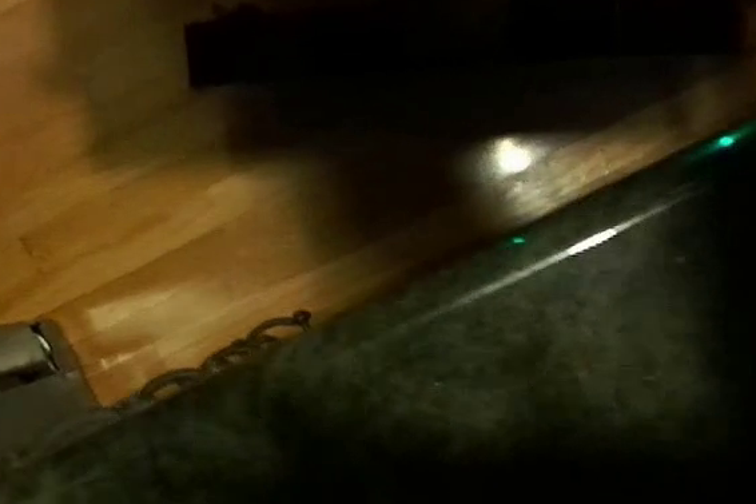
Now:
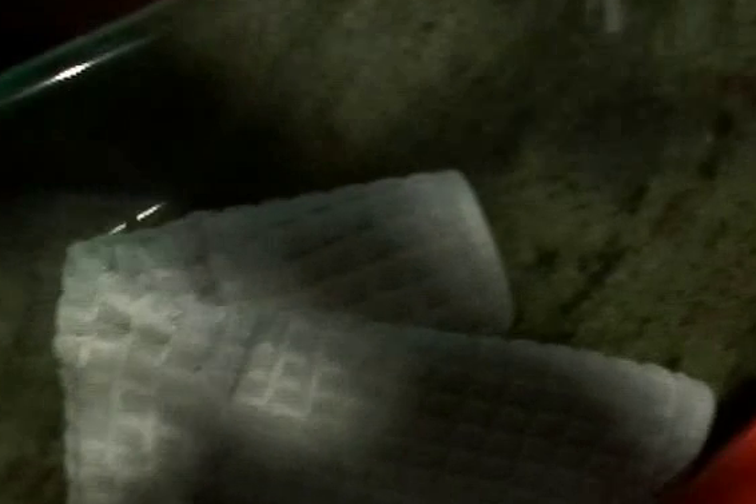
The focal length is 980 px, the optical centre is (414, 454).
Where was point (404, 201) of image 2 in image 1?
out of view
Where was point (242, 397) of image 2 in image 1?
out of view
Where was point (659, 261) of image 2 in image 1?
out of view
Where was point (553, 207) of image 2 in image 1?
out of view
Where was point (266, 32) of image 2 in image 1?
out of view
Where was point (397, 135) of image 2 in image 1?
out of view
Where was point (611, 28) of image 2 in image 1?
out of view
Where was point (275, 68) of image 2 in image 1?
out of view
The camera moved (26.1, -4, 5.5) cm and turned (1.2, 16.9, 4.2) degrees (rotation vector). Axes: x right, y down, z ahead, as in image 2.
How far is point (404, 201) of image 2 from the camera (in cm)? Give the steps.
In image 1: out of view, so can't triangulate
Estimated depth ≈ 35.8 cm
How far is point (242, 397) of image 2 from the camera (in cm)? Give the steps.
In image 1: out of view, so can't triangulate
Estimated depth ≈ 34.7 cm
